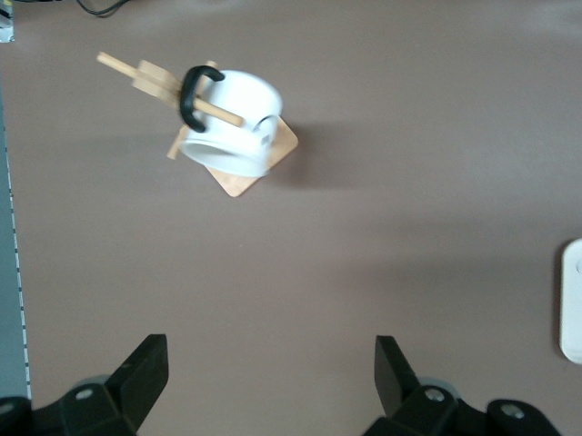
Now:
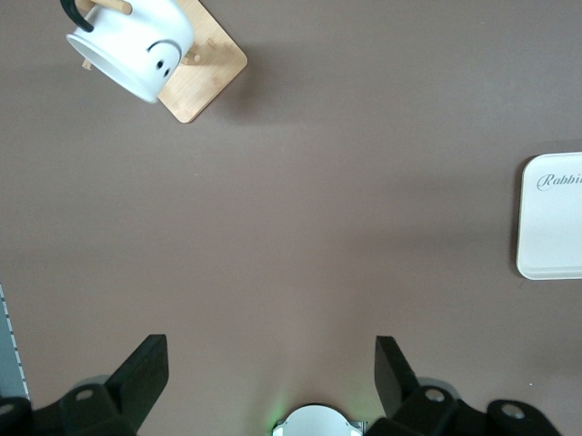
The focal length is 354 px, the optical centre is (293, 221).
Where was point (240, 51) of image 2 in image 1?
[292, 133]
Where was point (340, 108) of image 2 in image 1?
[385, 188]
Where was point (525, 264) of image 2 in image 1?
[569, 346]
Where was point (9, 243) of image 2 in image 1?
[43, 306]
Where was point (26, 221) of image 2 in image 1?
[64, 284]
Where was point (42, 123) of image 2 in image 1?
[93, 191]
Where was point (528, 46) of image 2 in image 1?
[561, 139]
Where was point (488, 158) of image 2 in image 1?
[527, 239]
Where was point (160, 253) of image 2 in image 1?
[197, 322]
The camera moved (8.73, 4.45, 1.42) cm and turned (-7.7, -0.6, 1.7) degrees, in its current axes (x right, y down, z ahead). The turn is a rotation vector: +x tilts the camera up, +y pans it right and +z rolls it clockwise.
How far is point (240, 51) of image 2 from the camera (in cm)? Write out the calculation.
Match in image 1: (292, 133)
Lens distortion: small
Without the rotation = (292, 133) rotated by (7.7, 0.6, -1.7) degrees = (292, 80)
Disparity in x = 292 - 240 = 52 px
Pixels from centre = 292 - 293 = -1 px
Depth = (focal length * move right - pixels from centre * move ahead) / disparity = (354 * 8.73 - (-1) * 1.42) / 52 = (3090.42 - (-1.42)) / 52 = 3091.84 / 52 = 59.5 cm
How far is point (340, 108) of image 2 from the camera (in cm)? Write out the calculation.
Match in image 1: (385, 188)
Lens distortion: small
Without the rotation = (385, 188) rotated by (7.7, 0.6, -1.7) degrees = (389, 136)
Disparity in x = 389 - 340 = 49 px
Pixels from centre = 389 - 293 = 96 px
Depth = (focal length * move right - pixels from centre * move ahead) / disparity = (354 * 8.73 - 96 * 1.42) / 49 = (3090.42 - 136.32) / 49 = 2954.1 / 49 = 60.3 cm
